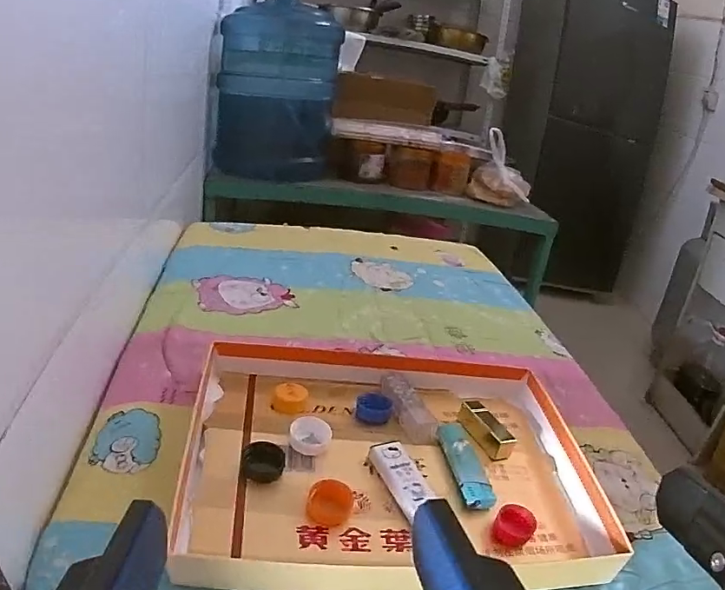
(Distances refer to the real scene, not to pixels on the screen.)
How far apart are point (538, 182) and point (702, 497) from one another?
2.15 meters

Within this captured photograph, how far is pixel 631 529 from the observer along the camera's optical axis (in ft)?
1.18

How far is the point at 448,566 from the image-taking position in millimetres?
89

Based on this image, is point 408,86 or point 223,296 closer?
point 223,296

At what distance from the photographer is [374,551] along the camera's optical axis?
12.08 inches

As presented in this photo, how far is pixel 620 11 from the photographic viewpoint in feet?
5.86

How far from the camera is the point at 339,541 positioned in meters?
0.31

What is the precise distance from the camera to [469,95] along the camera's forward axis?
7.340 ft

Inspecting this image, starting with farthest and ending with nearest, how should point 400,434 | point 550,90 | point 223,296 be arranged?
point 550,90, point 223,296, point 400,434

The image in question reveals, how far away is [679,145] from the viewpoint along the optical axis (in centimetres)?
206.2

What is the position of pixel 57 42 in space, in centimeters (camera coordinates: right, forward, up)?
(-17.8, 26.3, 16.4)

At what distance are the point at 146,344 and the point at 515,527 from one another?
14.43 inches

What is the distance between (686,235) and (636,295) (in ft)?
1.34

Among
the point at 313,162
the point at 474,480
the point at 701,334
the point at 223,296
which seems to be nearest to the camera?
the point at 474,480

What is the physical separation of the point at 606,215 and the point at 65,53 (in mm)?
2319

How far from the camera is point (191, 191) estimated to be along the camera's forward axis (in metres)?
0.89

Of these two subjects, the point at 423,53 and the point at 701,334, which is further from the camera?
the point at 423,53

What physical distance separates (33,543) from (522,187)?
4.034 feet

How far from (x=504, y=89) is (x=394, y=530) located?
209.7cm

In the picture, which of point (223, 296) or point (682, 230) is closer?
point (223, 296)

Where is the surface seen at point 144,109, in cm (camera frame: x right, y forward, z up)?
(-21.9, 50.2, 20.1)

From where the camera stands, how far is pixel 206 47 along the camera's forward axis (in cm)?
89.2

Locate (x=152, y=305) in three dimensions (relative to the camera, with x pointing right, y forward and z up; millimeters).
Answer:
(-230, 557, -8)
